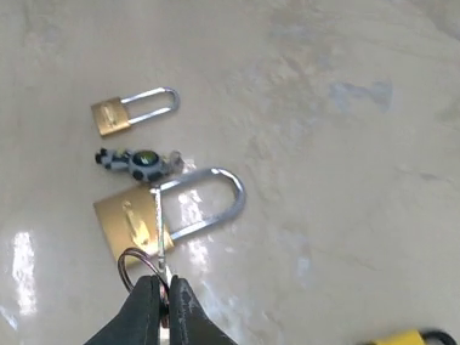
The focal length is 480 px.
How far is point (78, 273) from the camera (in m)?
0.366
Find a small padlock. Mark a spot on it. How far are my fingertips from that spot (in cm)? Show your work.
Where the fingertips would meet: at (165, 287), depth: about 14.9 cm
Small padlock: at (109, 113), depth: about 39.6 cm
Forward = object depth - fingertip depth = 39.6 - 14.9 = 24.7 cm
Right of the fingertips: about -4.8 cm
Down from the fingertips: about -11.4 cm
Distance = sqrt(forward^2 + right^2 + down^2) = sqrt(24.7^2 + (-4.8)^2 + (-11.4)^2) = 27.6 cm
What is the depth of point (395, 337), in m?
0.323
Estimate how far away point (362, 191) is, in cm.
38.4
